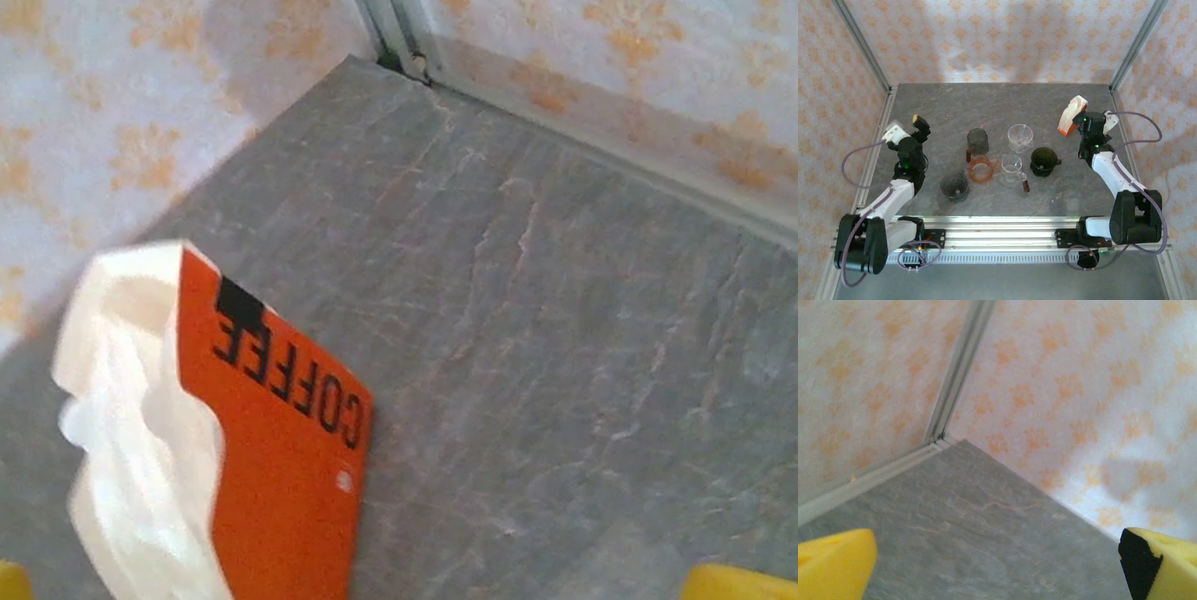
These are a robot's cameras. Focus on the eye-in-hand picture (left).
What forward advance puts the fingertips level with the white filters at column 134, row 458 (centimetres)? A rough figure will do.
11 centimetres
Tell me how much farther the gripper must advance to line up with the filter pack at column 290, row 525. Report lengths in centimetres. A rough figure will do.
11 centimetres
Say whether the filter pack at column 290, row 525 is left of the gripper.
Yes
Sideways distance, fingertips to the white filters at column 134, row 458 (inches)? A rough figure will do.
3 inches left
